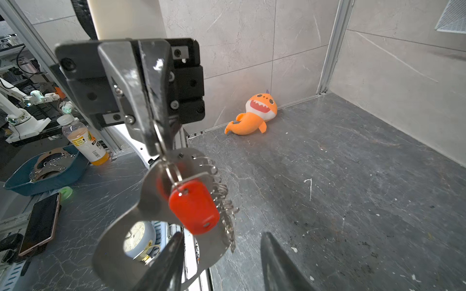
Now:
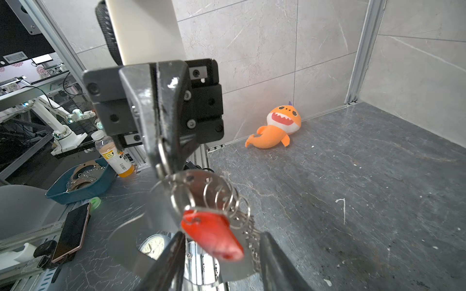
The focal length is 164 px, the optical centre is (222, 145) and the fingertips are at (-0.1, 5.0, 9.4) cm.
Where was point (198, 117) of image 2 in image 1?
[181, 98]
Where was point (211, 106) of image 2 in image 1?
[193, 87]
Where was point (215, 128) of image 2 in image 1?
[197, 109]
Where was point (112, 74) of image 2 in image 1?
[90, 50]
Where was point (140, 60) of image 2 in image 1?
[117, 35]
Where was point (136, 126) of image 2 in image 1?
[118, 106]
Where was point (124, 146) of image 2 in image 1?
[103, 126]
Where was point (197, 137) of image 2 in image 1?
[180, 117]
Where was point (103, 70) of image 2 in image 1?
[79, 45]
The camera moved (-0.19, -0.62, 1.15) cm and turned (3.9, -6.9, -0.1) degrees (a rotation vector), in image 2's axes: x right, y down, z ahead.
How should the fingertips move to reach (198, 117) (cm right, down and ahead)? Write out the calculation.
Same point in image 1: (181, 98)
Lens distortion: small
Without the rotation = (181, 98) rotated by (-3.9, 6.9, 0.1) degrees = (202, 111)
Parallax in y = 111 - 117 = -6 px, too small to triangulate
Depth by eye ≈ 15.3 cm
Right of the camera = (x - centre x) * depth / focal length = (198 - 222) * 15.3 / 164 = -2.2 cm
Down from the camera = (y - centre y) * depth / focal length = (117 - 145) * 15.3 / 164 = -2.6 cm
Offset = (right, down, depth) - fingertips = (-2.2, -2.6, 15.3) - (-0.1, 5.0, 9.4) = (-2.1, -7.6, 5.9) cm
Would closing now pinch that exact spot? no
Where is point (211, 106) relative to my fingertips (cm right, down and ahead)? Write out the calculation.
Same point in image 1: (193, 87)
Lens distortion: small
Without the rotation = (193, 87) rotated by (-3.9, 6.9, 0.1) degrees = (214, 100)
Parallax in y = 100 - 106 = -6 px, too small to triangulate
Depth by eye ≈ 15.3 cm
Right of the camera ≈ -1.0 cm
Down from the camera ≈ -3.4 cm
Offset = (right, down, depth) - fingertips = (-1.0, -3.4, 15.3) - (-0.1, 5.0, 9.4) = (-0.9, -8.4, 5.9) cm
Would closing now pinch that exact spot? no
